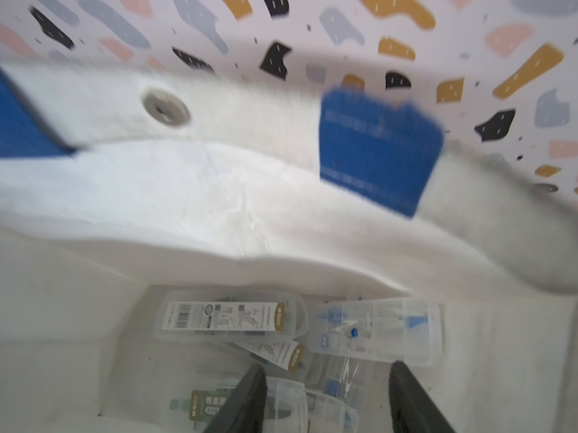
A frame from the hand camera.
gripper lateral delta to the bag at x=204, y=191: 2.6 inches to the left
wrist image vertical delta from the gripper axis to the bag at x=204, y=191: 1.7 inches up
jaw tips to the bag at x=204, y=191 forward along the gripper's pointing direction: 2.6 inches
